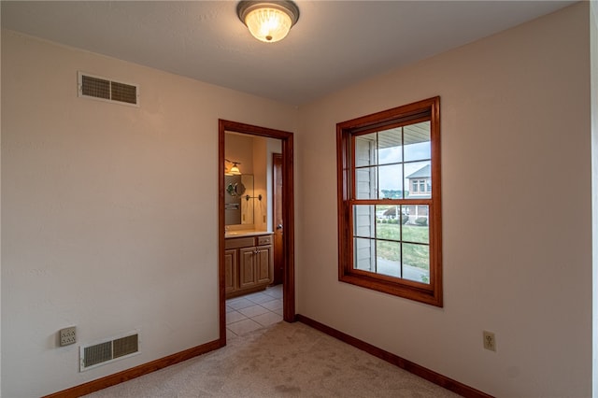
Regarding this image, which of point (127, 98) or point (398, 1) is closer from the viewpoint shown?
point (398, 1)

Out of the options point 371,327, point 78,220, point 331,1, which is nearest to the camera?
point 331,1

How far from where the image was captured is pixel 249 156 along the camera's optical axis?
5285mm

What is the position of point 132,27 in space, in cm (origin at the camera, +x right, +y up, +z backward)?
(-104, 107, -196)

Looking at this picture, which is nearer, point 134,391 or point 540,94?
point 540,94

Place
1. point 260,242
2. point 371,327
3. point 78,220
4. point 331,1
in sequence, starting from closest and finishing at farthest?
1. point 331,1
2. point 78,220
3. point 371,327
4. point 260,242

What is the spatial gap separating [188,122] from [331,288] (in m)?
2.09

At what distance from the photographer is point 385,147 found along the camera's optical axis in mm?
2850

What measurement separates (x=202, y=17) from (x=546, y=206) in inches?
90.8

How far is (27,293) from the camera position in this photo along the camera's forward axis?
2020 millimetres

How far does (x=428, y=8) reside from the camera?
1.79 metres

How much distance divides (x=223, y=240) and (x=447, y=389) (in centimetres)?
214

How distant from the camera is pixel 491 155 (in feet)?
6.79

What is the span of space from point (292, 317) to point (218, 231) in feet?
4.53

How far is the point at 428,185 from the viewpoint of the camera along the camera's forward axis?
8.20 ft

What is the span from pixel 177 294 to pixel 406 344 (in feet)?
6.37

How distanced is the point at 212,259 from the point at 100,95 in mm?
1580

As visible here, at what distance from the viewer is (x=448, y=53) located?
90.1 inches

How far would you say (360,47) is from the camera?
87.9 inches

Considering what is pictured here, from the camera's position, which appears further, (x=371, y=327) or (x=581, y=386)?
(x=371, y=327)

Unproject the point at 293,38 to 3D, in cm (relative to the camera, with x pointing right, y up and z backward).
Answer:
(-3, 107, -210)

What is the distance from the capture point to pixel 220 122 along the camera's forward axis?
2.95 m

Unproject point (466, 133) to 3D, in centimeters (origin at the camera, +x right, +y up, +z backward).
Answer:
(117, 46, -219)
